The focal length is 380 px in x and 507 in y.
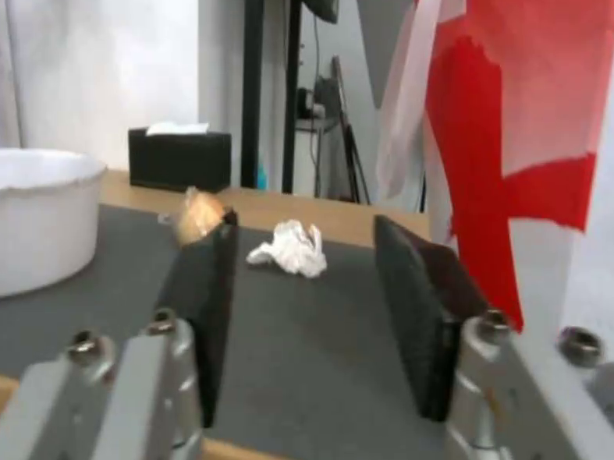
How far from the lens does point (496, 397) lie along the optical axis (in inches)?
3.12

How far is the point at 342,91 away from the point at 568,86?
2.650 m

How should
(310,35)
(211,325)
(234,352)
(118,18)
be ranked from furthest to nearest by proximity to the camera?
(310,35)
(118,18)
(234,352)
(211,325)

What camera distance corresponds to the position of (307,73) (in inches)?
104.60

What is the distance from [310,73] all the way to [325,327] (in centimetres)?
246.1

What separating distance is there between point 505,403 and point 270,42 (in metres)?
1.252

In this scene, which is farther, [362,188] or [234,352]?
[362,188]

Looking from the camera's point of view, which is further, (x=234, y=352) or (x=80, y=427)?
(x=234, y=352)

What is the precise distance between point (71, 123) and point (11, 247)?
741 mm

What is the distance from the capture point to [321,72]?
9.517 feet

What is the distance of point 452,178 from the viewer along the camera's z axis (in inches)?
10.30

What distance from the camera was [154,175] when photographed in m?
0.820

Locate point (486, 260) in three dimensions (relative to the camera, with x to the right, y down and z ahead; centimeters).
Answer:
(11.0, 1.4, 24.2)

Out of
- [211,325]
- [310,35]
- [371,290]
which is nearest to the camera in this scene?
[211,325]

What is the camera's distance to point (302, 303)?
1.409 ft

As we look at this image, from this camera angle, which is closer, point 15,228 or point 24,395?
point 24,395

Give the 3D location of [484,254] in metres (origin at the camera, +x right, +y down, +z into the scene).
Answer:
(0.109, 0.012, 0.243)

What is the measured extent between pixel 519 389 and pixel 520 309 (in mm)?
174

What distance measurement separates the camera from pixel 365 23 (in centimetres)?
190.1

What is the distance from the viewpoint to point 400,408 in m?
0.297

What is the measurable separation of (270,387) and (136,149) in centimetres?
65.8

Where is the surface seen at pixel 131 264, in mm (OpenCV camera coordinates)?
(-228, 33, 476)

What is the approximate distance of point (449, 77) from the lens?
0.252 meters
